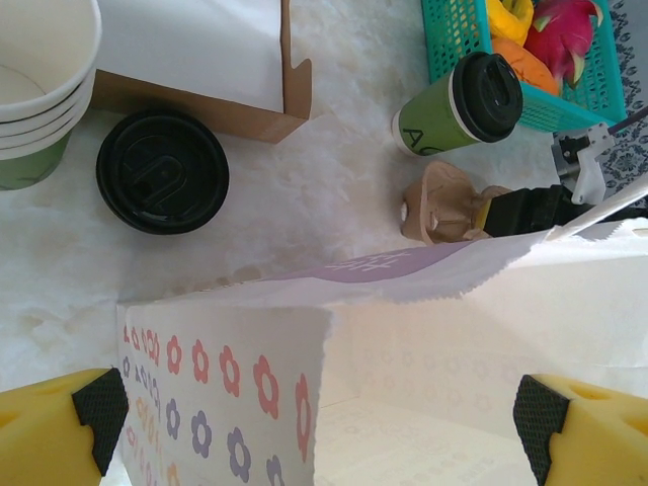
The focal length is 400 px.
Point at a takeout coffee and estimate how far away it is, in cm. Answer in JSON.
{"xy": [456, 104], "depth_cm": 37.2}
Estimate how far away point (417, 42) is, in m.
0.516
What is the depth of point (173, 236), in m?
0.314
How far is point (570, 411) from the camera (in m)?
0.076
